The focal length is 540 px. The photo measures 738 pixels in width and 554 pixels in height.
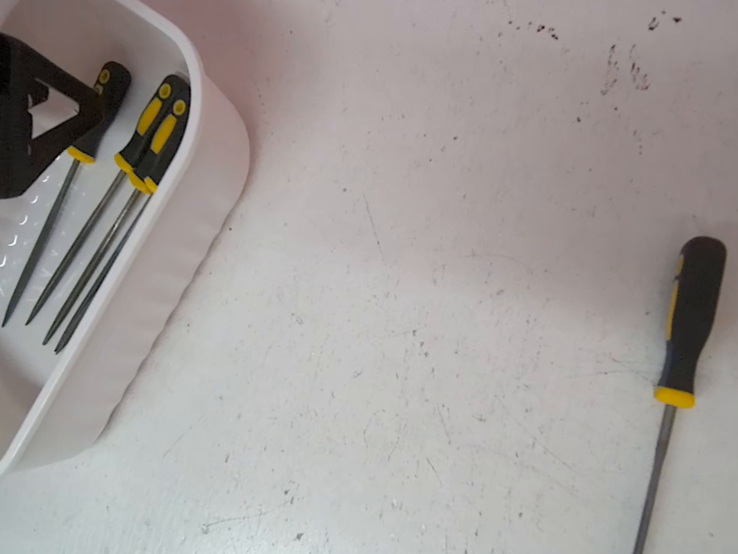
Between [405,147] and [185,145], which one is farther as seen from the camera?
[405,147]

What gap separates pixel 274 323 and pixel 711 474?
0.678ft

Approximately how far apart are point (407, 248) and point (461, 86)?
0.266 feet

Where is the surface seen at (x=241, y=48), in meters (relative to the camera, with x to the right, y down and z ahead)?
(-0.077, -0.126, 0.328)

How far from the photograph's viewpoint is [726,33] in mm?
241

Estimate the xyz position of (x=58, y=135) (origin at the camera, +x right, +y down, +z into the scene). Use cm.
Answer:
(-16.9, -7.1, 29.4)

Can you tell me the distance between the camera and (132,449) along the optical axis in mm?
303

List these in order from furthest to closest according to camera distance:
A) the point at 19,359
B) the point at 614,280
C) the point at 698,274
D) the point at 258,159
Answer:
the point at 19,359
the point at 258,159
the point at 614,280
the point at 698,274

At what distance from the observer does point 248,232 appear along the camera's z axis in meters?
0.30

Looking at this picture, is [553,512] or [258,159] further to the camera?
[258,159]

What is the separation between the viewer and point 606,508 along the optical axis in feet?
0.72

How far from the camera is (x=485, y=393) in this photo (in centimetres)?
24.4

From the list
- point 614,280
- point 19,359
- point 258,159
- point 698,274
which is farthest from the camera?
point 19,359

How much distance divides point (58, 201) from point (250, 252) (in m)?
0.15

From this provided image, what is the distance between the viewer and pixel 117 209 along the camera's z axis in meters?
0.34

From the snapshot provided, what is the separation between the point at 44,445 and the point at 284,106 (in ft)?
0.69

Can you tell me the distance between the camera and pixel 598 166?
9.75 inches

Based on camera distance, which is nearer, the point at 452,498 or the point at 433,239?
the point at 452,498

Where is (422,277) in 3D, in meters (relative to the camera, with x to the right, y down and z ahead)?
(0.026, 0.001, 0.265)

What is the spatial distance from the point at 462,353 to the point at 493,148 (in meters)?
0.09

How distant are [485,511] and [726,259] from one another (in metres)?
0.14

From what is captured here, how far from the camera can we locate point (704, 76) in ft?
0.79

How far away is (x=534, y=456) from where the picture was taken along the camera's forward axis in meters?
0.23
